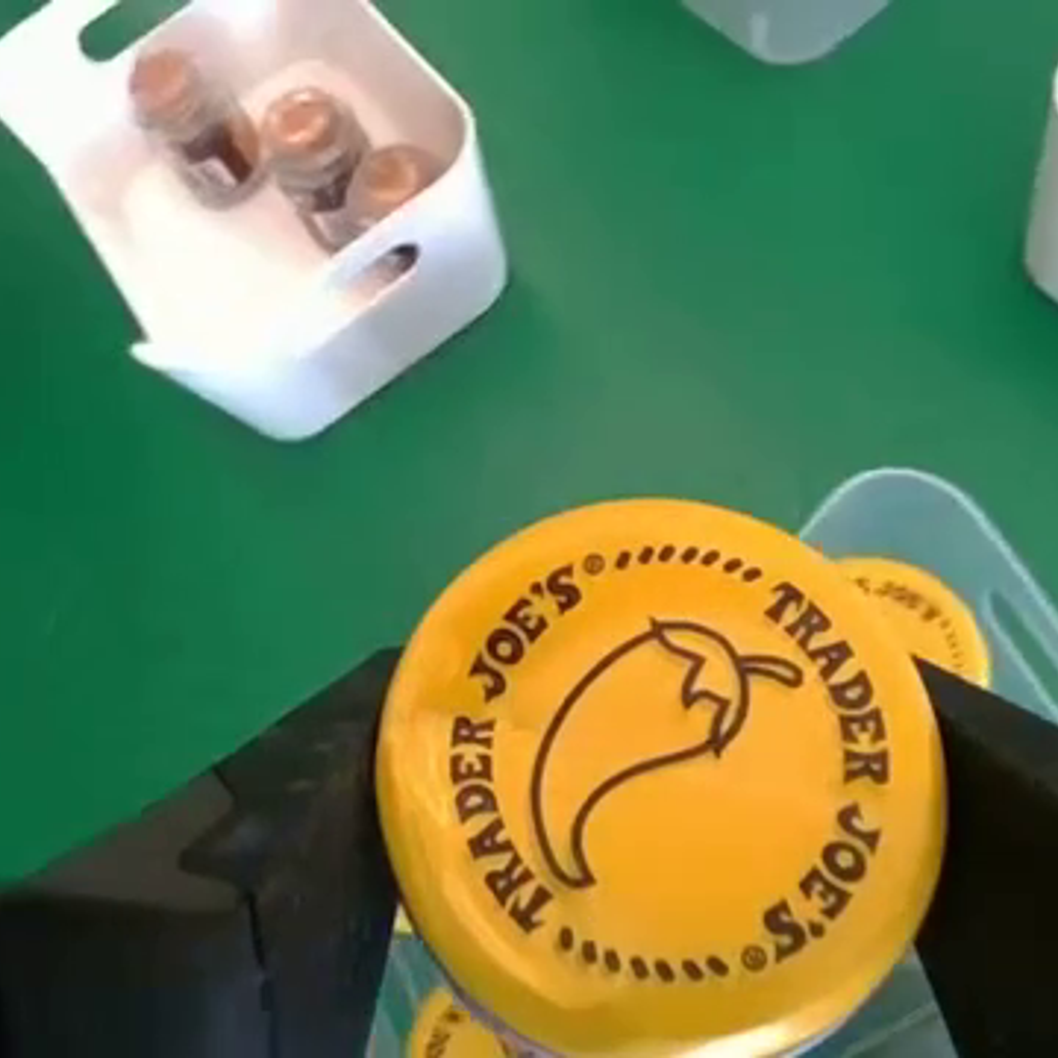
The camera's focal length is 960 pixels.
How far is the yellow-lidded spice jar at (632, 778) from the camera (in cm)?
7.8
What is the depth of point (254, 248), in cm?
42.2
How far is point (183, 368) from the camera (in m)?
0.319
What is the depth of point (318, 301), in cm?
31.6
